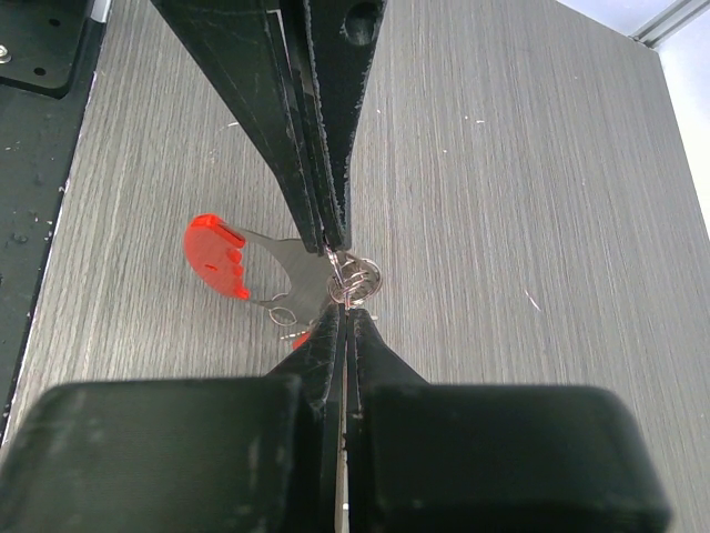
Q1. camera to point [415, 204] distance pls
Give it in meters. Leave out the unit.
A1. 0.373

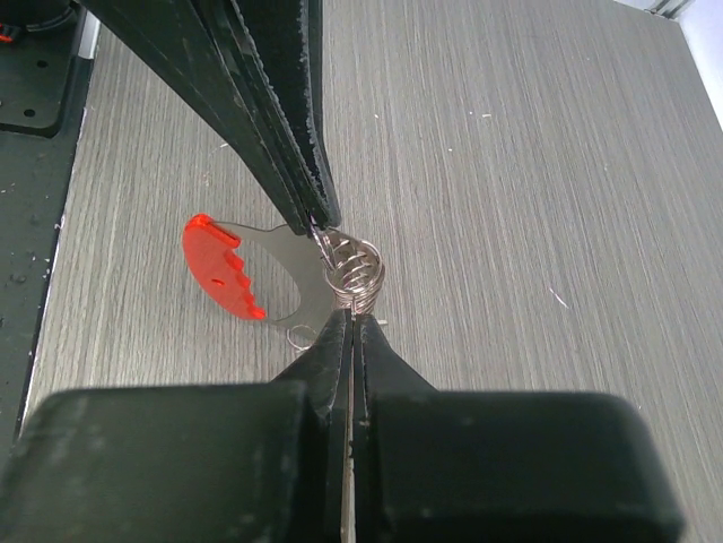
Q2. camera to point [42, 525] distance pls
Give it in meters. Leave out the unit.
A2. 0.028

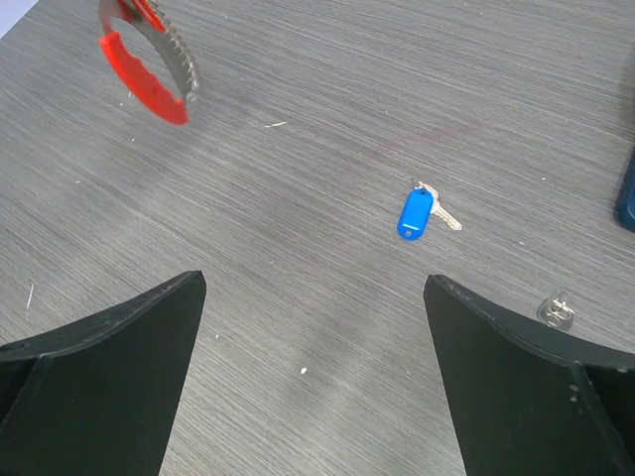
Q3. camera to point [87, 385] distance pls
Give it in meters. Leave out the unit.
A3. 0.077

